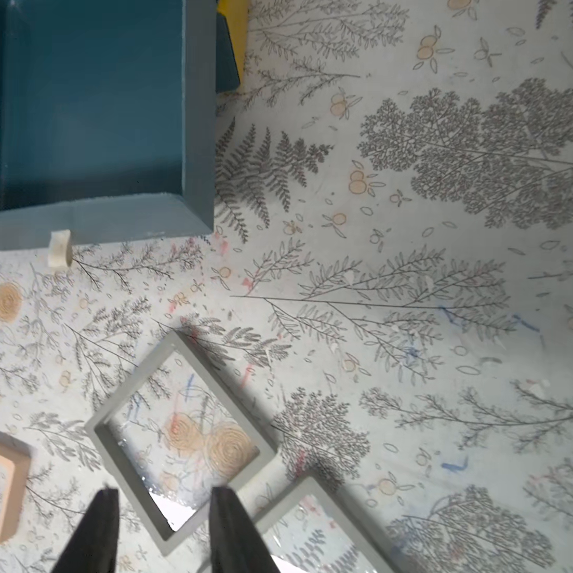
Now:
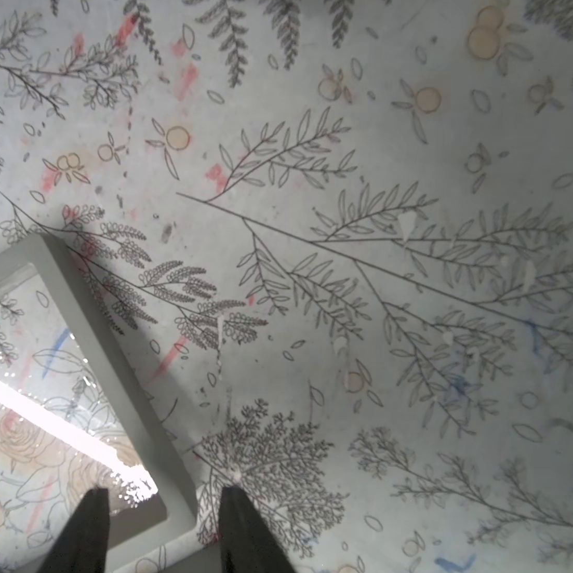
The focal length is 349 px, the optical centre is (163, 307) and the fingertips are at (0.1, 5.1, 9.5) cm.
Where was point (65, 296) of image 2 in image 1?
[188, 355]
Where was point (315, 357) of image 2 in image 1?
[322, 357]
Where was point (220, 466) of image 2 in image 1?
[288, 430]
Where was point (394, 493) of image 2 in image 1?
[397, 426]
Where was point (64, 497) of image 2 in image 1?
[208, 466]
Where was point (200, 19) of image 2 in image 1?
[222, 221]
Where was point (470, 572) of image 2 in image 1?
[469, 469]
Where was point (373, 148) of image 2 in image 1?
[319, 248]
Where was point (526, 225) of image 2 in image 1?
[416, 259]
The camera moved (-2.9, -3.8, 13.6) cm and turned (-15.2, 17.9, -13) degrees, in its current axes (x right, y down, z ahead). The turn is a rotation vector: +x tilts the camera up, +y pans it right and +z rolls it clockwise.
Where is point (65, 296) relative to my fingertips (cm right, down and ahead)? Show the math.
In image 1: (188, 355)
Lens distortion: small, but non-square pixels can throw off triangulation
Depth: about 11.7 cm
Right of the camera = (x - centre x) * depth / focal length = (65 - 163) * 11.7 / 349 = -3.3 cm
Down from the camera = (y - centre y) * depth / focal length = (296 - 307) * 11.7 / 349 = -0.4 cm
Offset = (right, down, depth) - fingertips = (-3.3, -0.4, 11.7) - (0.1, 5.1, 9.5) = (-3.4, -5.5, 2.2) cm
Between the fingers? no
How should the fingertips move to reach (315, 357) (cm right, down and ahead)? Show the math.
In image 1: (322, 357)
Lens distortion: small
Without the rotation = (322, 357) rotated by (15.2, -17.9, 13) degrees = (199, 283)
Shift in x = 199 - 315 = -116 px
Pixels from centre = 199 - 163 = 36 px
Depth = (focal length * move right - pixels from centre * move ahead) / shift = (349 * (-2.9) - 36 * 13.6) / (-116) = (-1012.1 - 489.6) / (-116) = -1501.7 / (-116) = 12.9 cm
Right of the camera = (x - centre x) * depth / focal length = (315 - 163) * 12.9 / 349 = 5.6 cm
Down from the camera = (y - centre y) * depth / focal length = (357 - 307) * 12.9 / 349 = 1.8 cm
Offset = (right, down, depth) - fingertips = (5.6, 1.8, 12.9) - (0.1, 5.1, 9.5) = (5.5, -3.3, 3.4) cm
Between the fingers? no
